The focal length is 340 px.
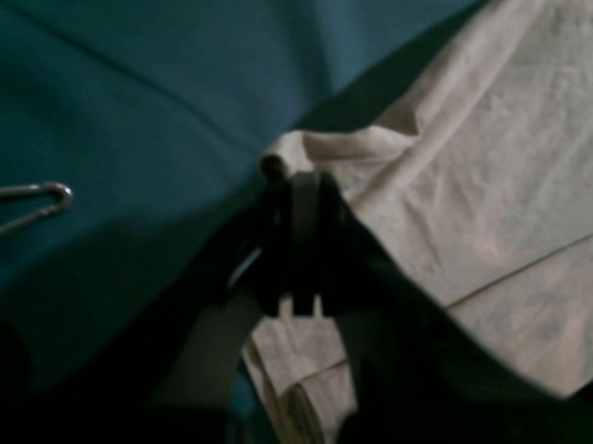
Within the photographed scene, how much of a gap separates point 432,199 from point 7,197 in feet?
0.69

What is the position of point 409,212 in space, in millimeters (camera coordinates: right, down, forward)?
(67, -6, 197)

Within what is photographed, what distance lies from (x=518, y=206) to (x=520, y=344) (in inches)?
4.12

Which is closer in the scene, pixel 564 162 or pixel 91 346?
pixel 91 346

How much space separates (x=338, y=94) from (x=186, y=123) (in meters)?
0.08

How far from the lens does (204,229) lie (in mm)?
167

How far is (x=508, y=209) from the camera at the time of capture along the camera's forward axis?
21.7 cm

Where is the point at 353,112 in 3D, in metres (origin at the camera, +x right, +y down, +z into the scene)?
(0.030, -0.057, 0.176)

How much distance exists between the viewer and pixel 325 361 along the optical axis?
19.9cm

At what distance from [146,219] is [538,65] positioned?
24.2 centimetres

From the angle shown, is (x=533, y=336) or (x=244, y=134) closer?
(x=244, y=134)

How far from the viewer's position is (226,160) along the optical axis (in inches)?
6.42

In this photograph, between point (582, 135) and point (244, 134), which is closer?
point (244, 134)

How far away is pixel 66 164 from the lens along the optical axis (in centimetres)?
14.6

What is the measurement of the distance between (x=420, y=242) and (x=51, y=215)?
0.630ft

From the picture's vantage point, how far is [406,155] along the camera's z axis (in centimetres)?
18.8

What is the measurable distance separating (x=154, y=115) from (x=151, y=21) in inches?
1.51

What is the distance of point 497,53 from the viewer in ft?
0.63

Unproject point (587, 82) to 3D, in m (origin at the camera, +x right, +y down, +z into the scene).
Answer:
(0.190, -0.092, 0.215)

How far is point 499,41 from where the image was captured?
0.625 ft

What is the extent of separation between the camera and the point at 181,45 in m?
0.15
